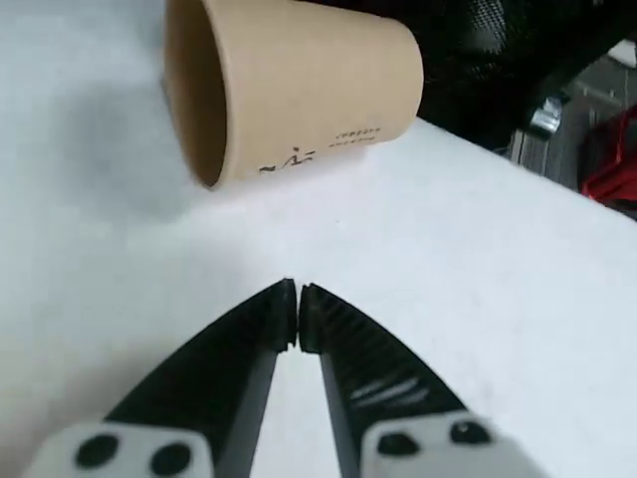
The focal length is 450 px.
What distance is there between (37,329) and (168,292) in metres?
0.045

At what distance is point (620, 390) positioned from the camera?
0.194 m

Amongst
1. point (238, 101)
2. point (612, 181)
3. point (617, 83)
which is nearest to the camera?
point (238, 101)

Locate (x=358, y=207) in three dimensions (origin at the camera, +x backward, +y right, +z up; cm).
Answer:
(-20.6, 2.1, 1.2)

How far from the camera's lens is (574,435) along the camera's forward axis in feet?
0.594

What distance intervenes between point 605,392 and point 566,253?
6.4 centimetres

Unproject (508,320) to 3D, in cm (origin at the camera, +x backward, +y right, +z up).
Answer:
(-19.6, 8.5, -3.7)

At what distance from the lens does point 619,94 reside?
1.518m

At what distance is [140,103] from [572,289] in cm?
21.7

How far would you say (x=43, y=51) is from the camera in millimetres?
207

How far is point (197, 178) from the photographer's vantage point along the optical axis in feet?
0.612

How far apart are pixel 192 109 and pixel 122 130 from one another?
0.032 m

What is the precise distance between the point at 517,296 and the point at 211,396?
159 mm

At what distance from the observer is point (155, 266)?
17.6 cm

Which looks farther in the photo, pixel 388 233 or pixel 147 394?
pixel 388 233

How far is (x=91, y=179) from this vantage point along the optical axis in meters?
0.186

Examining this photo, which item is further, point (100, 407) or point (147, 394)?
point (100, 407)

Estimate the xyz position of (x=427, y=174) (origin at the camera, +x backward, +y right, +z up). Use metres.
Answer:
(-0.223, 0.057, 0.029)

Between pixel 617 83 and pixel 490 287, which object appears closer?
pixel 490 287

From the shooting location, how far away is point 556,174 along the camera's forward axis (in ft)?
4.243

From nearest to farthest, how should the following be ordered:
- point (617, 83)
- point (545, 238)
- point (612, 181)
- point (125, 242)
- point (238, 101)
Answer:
1. point (238, 101)
2. point (125, 242)
3. point (545, 238)
4. point (612, 181)
5. point (617, 83)

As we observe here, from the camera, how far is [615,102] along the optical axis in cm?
149.5

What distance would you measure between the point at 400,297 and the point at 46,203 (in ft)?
0.484
